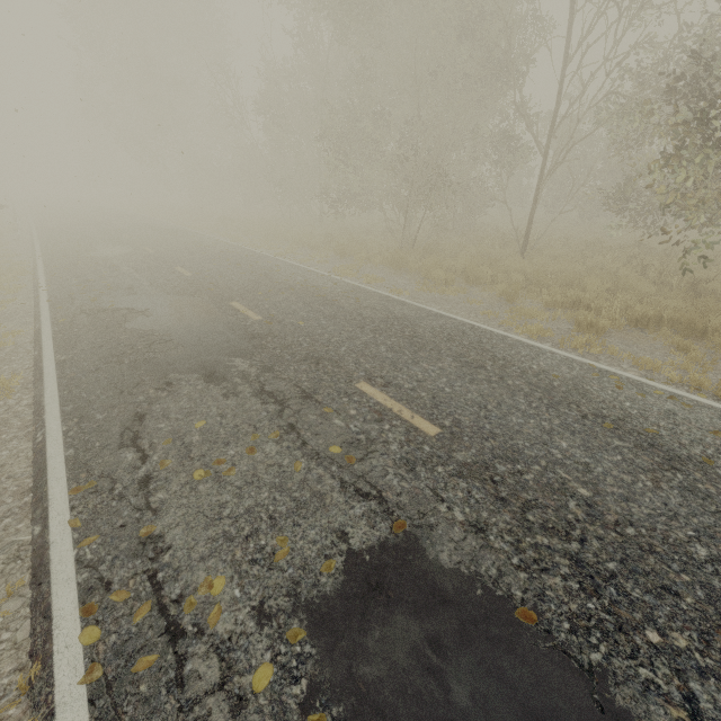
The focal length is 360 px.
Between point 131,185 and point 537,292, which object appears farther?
point 131,185

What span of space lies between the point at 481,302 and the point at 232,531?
8.25 metres

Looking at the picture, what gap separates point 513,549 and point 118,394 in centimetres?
545

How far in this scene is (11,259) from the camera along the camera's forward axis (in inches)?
573

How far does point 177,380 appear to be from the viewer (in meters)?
5.60

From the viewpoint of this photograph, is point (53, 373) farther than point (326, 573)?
Yes

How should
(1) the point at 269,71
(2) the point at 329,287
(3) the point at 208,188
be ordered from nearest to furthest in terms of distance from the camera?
(2) the point at 329,287 → (1) the point at 269,71 → (3) the point at 208,188

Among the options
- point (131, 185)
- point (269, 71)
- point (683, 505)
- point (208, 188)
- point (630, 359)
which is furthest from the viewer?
point (131, 185)

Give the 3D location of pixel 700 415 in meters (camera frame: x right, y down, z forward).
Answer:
(4.48, 0.72, 4.75)

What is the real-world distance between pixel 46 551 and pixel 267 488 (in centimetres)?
193

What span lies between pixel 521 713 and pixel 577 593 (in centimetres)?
95

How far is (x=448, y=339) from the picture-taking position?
271 inches

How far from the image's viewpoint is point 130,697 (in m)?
2.25

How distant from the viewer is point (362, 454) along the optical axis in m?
4.03

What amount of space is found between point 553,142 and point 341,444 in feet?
84.6

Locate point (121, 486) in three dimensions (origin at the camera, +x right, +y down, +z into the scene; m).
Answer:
(-2.50, 1.31, 3.77)

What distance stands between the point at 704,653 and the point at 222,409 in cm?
497

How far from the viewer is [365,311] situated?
8297 mm

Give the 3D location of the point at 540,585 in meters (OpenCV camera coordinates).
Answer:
(1.36, 1.70, 2.73)

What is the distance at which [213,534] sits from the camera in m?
3.21

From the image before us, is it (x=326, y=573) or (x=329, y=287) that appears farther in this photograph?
(x=329, y=287)

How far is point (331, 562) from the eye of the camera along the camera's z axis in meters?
2.92

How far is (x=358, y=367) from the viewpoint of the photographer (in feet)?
19.0
